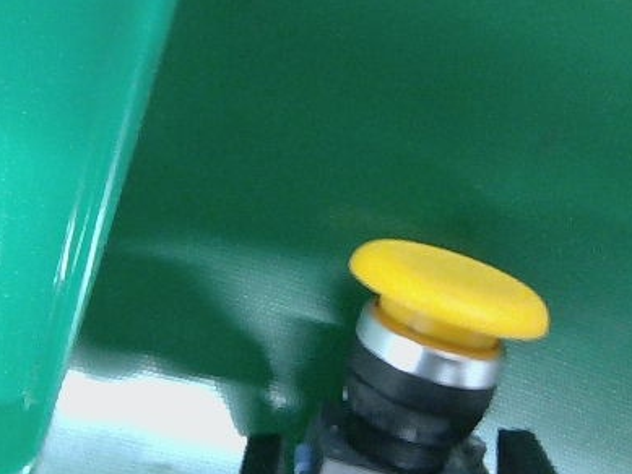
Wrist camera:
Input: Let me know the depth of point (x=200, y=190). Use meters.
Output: 0.162
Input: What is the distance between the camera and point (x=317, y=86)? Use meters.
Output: 0.160
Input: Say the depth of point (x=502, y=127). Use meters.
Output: 0.163
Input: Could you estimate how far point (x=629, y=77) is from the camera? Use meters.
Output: 0.162
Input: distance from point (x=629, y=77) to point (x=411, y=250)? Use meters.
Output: 0.063
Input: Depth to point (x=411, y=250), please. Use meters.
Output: 0.149
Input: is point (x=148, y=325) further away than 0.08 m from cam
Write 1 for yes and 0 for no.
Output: 1
